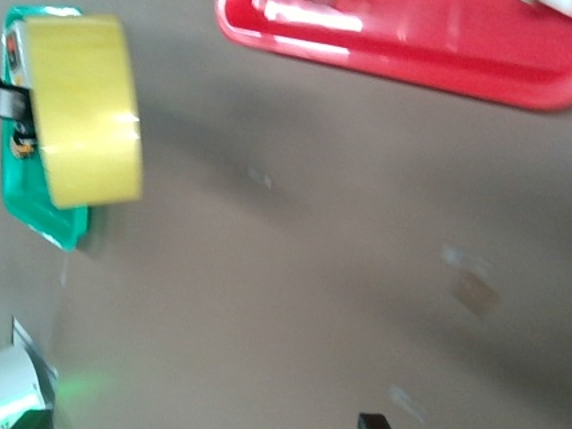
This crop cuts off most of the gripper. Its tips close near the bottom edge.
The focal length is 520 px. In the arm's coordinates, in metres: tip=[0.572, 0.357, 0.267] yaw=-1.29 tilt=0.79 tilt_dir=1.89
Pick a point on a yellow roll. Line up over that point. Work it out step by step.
Yellow roll: pixel (83, 88)
Going straight down, the gripper lands at: (505, 279)
Offset right in the picture ≈ -0.163 m
Offset up in the picture ≈ 0.125 m
Picture right, in the arm's axes = (cos(yaw), sin(yaw)) = (cos(-1.29), sin(-1.29)) = (0.277, -0.961)
Picture up, in the arm's axes = (-sin(yaw), cos(yaw)) = (0.961, 0.277)
Move = offset right · picture right + offset up · picture up = -0.163 · (0.277, -0.961) + 0.125 · (0.961, 0.277) = (0.075, 0.191) m
Target = tip + move = (0.572, 0.357) + (0.075, 0.191) = (0.647, 0.548) m
Length of the move = √(0.075² + 0.191²) = 0.205 m
Lined up before moving (within 0.02 m)? 0.205 ≥ 0.02, so no
